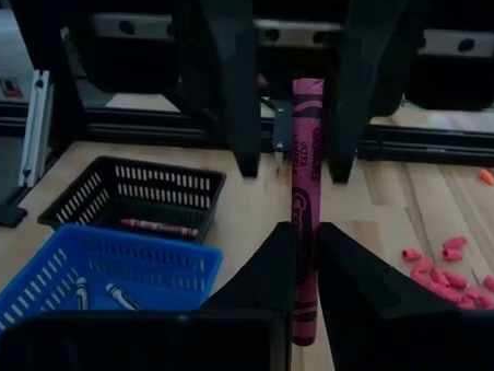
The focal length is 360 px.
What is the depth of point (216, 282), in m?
0.349
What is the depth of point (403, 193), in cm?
47.3
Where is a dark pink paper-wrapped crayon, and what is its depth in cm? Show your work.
Location: (302, 213)
Edge pixels: (305, 345), (307, 78)
Span in pixels = √((307 - 305)² + (345 - 78)²) = 267 px
Real span ≈ 7.8 cm
Distance = focal length × real span / span in pixels = 360 × 7.8 / 267 = 10.5 cm
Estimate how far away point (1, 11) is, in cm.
177.6
